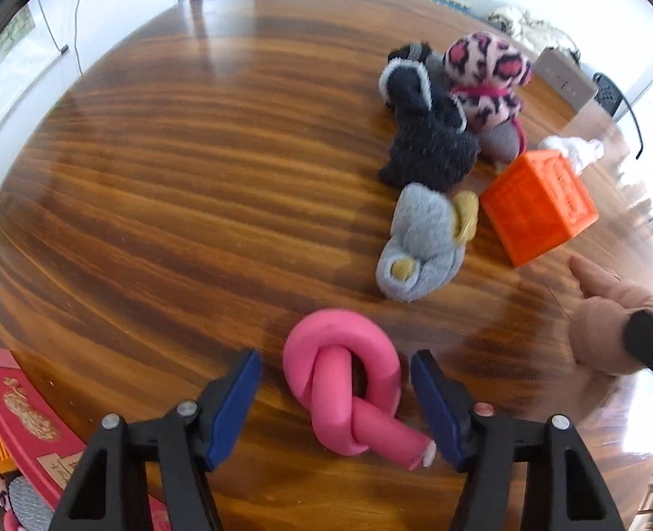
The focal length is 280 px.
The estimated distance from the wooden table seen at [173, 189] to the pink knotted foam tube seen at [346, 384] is 5.3 inches.
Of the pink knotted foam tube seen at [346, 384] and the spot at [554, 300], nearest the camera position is the pink knotted foam tube seen at [346, 384].
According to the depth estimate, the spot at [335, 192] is 5.7 inches from the camera.
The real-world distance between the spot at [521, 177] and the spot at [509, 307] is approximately 2.8 inches.
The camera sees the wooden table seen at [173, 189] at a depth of 5.4 inches.
